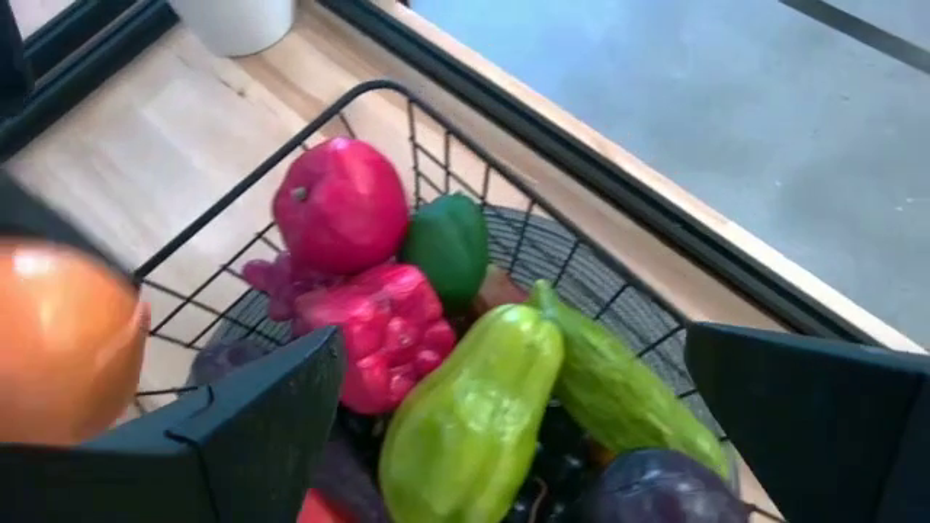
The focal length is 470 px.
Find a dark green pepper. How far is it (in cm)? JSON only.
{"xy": [449, 247], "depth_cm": 24.0}
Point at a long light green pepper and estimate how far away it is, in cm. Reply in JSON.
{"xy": [465, 414], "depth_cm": 18.3}
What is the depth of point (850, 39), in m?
1.389
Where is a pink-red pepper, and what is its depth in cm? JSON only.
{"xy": [381, 331], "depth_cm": 20.9}
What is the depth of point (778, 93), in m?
1.344
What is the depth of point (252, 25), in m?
0.402
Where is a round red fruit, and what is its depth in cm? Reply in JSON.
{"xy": [340, 204], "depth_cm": 21.8}
